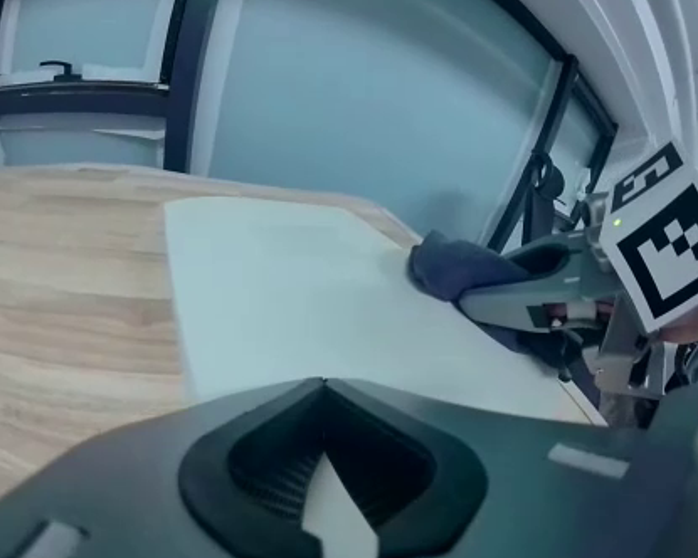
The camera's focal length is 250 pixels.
**Question:** Determine whether the board at <291, 303> is located at a distance greater than 350 millimetres from the camera.
**Answer:** No

**Question:** Distance, the cloth at <458, 269> to the point at <278, 167> in millimetres?
**Answer:** 870

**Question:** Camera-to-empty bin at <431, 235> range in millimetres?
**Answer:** Can't see any empty bin

**Question:** Quick one: depth of the point at <320, 113> in millimetres?
**Answer:** 808

